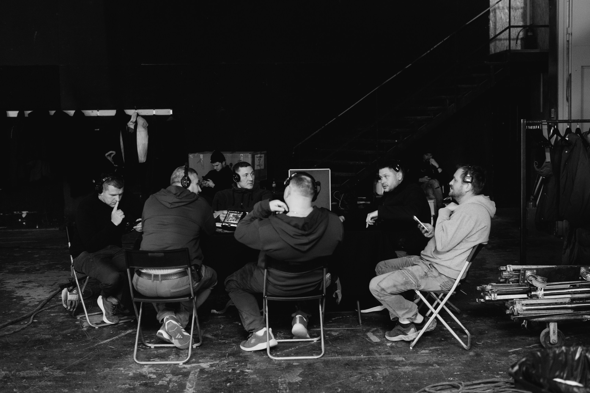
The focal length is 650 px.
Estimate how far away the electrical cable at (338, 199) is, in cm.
682.5
